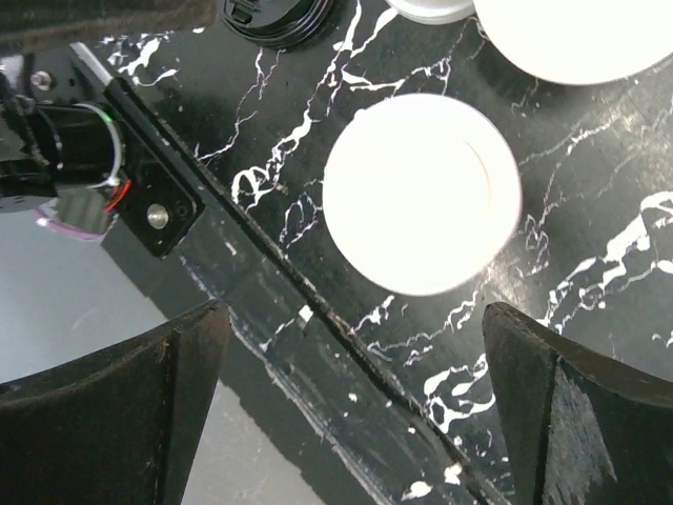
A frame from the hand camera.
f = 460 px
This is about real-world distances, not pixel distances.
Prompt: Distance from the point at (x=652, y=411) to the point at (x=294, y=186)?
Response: approximately 29.2 cm

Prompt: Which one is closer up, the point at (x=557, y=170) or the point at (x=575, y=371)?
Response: the point at (x=575, y=371)

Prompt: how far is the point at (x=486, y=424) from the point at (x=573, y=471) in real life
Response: approximately 25.3 cm

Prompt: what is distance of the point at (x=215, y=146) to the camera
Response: approximately 35.2 cm

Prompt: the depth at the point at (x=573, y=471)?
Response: approximately 8.1 cm

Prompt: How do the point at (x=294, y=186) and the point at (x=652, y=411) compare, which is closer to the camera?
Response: the point at (x=652, y=411)

